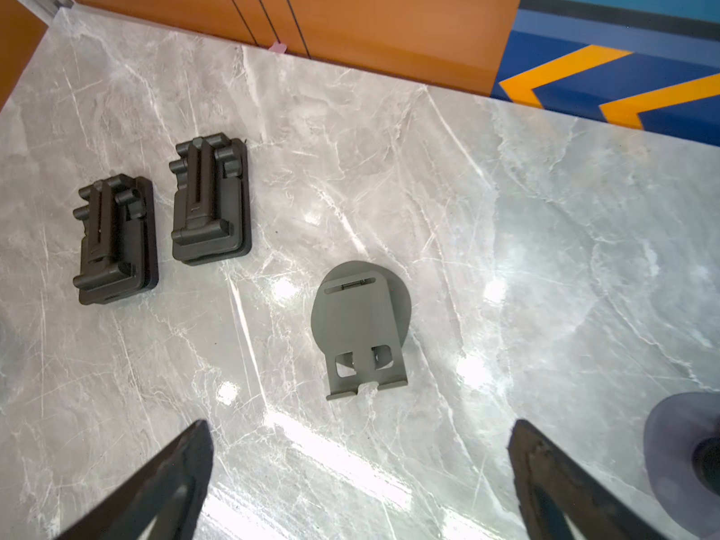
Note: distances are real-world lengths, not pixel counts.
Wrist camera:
Between the point at (70,40) and the point at (28,155), what's the distance? Around 0.156 meters.
At what distance from the camera does the point at (492,407) appear? Close to 0.230 meters.
camera distance: the point at (76,366) less than the point at (28,155)? Return a boolean. True
depth from camera for the point at (638,243) I'd estimate 0.233 meters.
Estimate how far the point at (76,366) lies from the point at (638,243) in the physical scene. Close to 0.509 meters.
Quick one: depth of the point at (70,40)? Its depth is about 0.392 meters.
